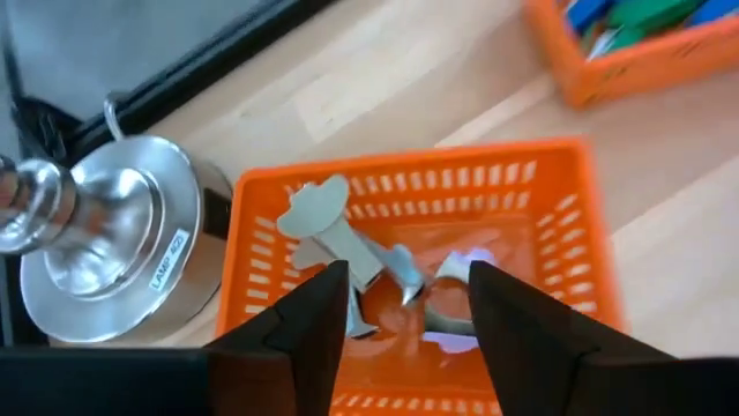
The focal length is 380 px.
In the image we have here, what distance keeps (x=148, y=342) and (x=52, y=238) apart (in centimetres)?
8.7

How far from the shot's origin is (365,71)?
0.834 feet

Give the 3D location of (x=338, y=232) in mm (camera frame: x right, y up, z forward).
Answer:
(-16, -10, 172)

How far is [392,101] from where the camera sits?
0.242 meters

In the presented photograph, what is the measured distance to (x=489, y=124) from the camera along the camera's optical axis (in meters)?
0.221

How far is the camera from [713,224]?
0.178 metres

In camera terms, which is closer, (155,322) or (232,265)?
(232,265)

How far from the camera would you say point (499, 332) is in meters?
0.084

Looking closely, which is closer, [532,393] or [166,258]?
[532,393]

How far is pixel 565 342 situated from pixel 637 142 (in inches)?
7.28

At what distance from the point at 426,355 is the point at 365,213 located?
0.076 metres

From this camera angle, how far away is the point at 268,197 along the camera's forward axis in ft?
0.596

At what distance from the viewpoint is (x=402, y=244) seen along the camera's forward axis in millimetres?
201

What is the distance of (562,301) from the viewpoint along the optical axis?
16.1cm

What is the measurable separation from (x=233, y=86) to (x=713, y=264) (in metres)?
0.307

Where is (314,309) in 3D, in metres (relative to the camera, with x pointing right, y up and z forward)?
(-0.011, -0.019, 0.073)

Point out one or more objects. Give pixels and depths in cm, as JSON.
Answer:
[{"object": "grey metal stapler", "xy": [348, 236], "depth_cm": 17.1}]

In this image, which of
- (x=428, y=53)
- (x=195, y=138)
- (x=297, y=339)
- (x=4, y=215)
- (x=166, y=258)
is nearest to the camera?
(x=297, y=339)
